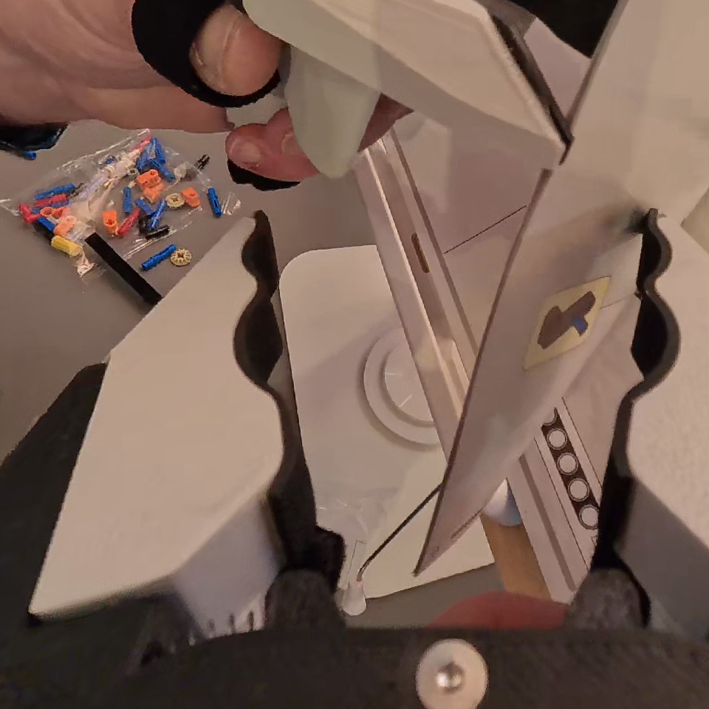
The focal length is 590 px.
In three-dimensional space, how far apart are the spot at (413, 57) and the spot at (454, 5)? Answer in a sentence.
Answer:
The Euclidean distance from the spot at (413, 57) to the spot at (454, 5) measures 11 mm.
What distance is there between the spot at (77, 549) and the spot at (560, 583)? Answer in a sentence.
Answer:
Measured in 3D, the distance from the spot at (77, 549) to the spot at (560, 583) is 144 mm.
I'm checking: the spot at (454, 5) further than 200 mm from the camera?
Answer:
No.
Give me the depth of the spot at (413, 57). Answer in a sentence.
Answer:
Seen from the camera, the spot at (413, 57) lies at a depth of 91 mm.
Depth of the spot at (57, 576) from the viewer? Answer in a sentence.
Answer:
From the lens, the spot at (57, 576) is about 71 mm away.
Quick one: depth of the spot at (230, 336)? Answer in a sentence.
Answer:
Looking through the camera, the spot at (230, 336) is about 97 mm away.
Tell which is farther away: the spot at (77, 549) or the spot at (320, 120). Answer in a sentence.
Answer:
Between the spot at (77, 549) and the spot at (320, 120), the one lying at greater depth is the spot at (320, 120).
